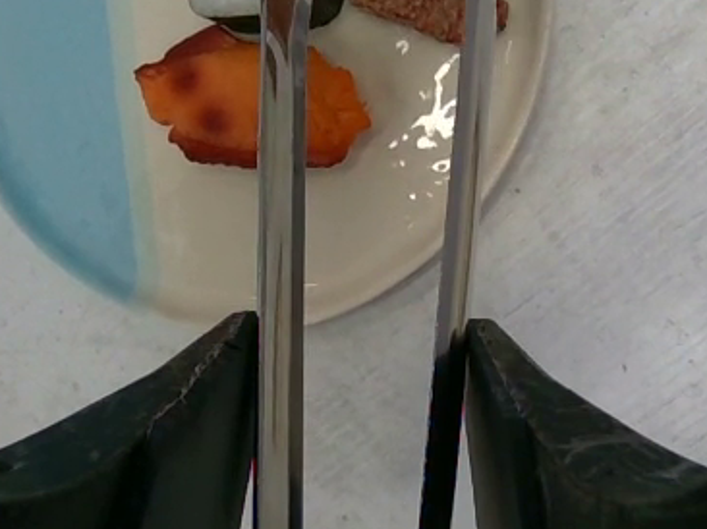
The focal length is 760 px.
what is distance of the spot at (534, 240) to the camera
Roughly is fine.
around 23 centimetres
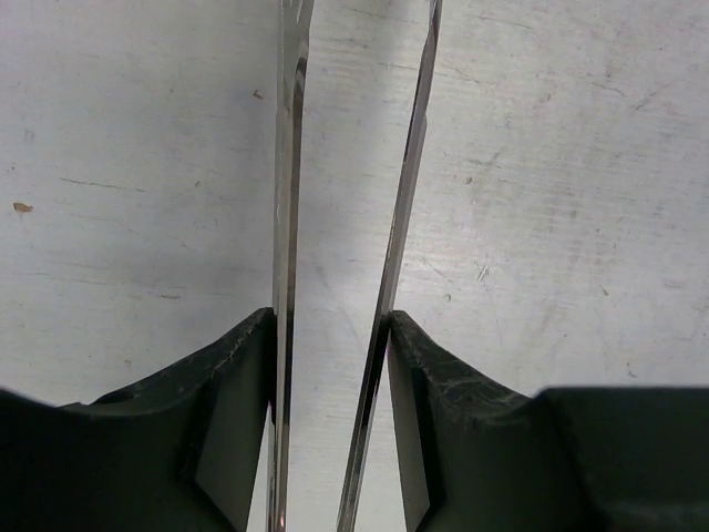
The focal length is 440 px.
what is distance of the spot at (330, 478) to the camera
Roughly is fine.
around 24 centimetres
